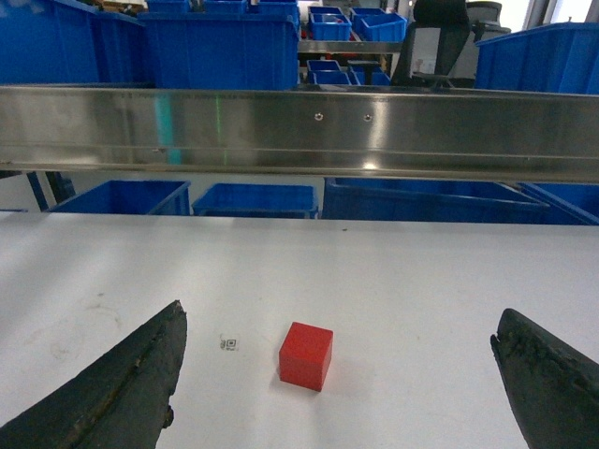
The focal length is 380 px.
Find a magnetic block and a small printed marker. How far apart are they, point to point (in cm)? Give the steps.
Magnetic block: pixel (306, 355), depth ≈ 28.7 cm
Small printed marker: pixel (226, 343), depth ≈ 33.8 cm
Difference in the image plane ≈ 7.2 cm
Depth difference = 33.8 − 28.7 = 5.1 cm
Total distance = √(difference in the image plane² + depth difference²) = √(7.2² + 5.1²) = 8.8 cm
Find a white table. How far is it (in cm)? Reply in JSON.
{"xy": [421, 282], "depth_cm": 42.3}
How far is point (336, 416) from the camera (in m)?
0.281
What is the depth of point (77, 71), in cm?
78.3
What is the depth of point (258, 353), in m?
0.329
